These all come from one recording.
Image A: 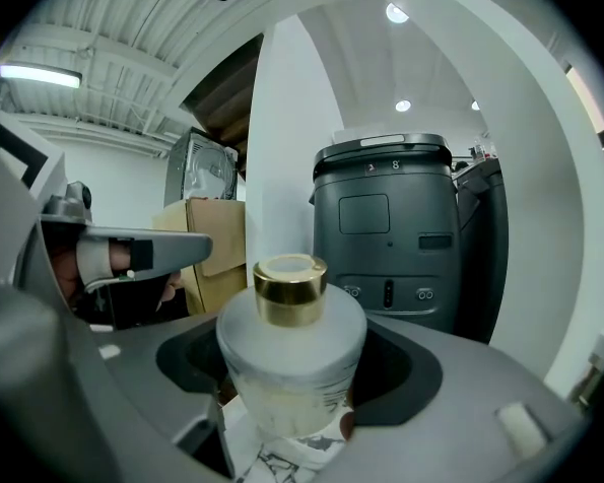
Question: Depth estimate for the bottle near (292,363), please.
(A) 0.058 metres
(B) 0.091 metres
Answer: (A) 0.058 metres

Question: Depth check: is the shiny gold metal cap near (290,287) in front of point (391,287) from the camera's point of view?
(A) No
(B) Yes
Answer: (B) Yes

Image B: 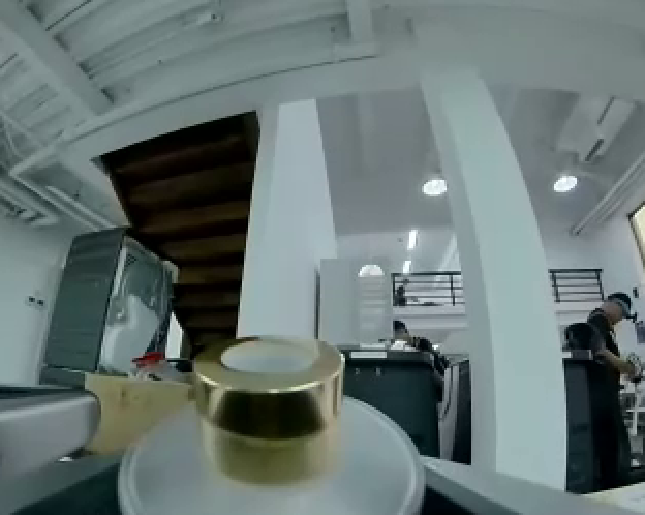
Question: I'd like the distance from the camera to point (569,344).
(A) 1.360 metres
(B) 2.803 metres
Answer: (A) 1.360 metres

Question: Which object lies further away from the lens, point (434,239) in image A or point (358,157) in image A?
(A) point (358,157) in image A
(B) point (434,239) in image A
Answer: (A) point (358,157) in image A

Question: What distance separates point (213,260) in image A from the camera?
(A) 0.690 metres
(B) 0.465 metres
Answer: (B) 0.465 metres

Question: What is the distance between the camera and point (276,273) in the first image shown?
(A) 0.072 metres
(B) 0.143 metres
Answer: (A) 0.072 metres

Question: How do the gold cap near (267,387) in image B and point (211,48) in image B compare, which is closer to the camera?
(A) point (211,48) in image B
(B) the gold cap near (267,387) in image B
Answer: (B) the gold cap near (267,387) in image B

